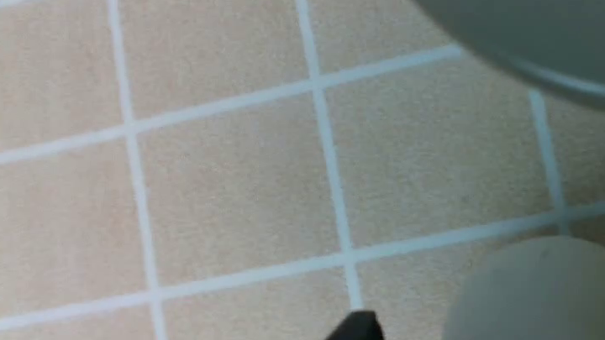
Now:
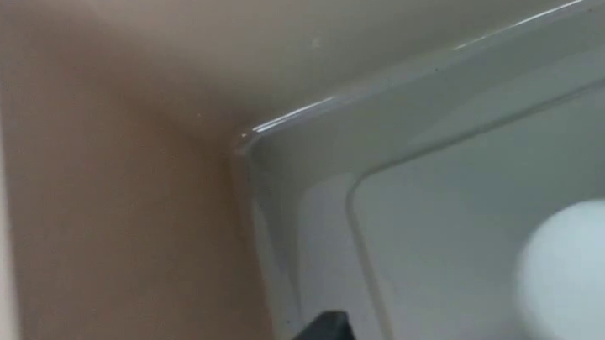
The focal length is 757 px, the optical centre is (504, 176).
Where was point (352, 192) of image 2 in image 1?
out of view
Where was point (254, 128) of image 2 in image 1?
out of view
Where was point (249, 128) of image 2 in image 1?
out of view
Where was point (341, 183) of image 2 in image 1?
out of view
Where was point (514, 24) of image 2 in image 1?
out of view
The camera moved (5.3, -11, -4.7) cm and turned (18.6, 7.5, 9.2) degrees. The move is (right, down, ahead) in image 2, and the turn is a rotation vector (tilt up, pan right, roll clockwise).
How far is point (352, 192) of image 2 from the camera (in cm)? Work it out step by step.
In image 1: out of view, so can't triangulate
Depth by eye ≈ 25.2 cm
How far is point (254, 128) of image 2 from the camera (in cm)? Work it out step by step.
In image 1: out of view, so can't triangulate
Depth by eye ≈ 25.8 cm
